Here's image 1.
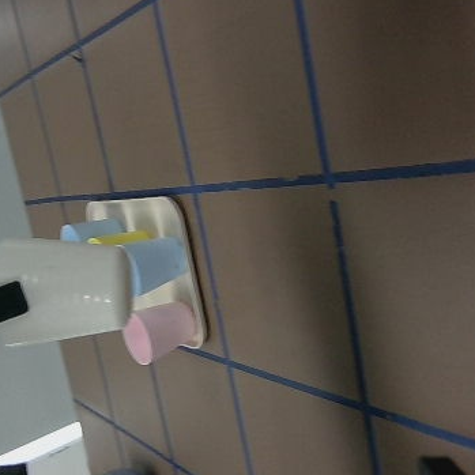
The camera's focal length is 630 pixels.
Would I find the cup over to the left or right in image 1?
left
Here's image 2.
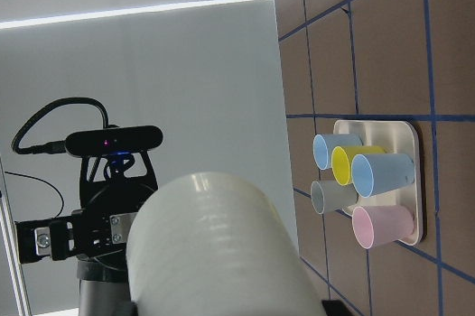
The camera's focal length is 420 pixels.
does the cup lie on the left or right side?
right
